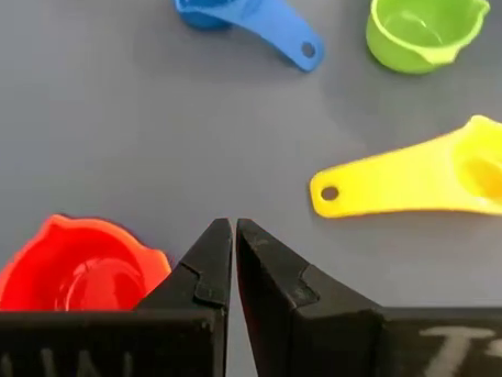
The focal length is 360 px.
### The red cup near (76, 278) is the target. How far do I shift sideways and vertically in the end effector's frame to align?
Left 8.1 centimetres; down 6.4 centimetres

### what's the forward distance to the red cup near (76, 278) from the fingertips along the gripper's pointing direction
Roughly 6.8 centimetres

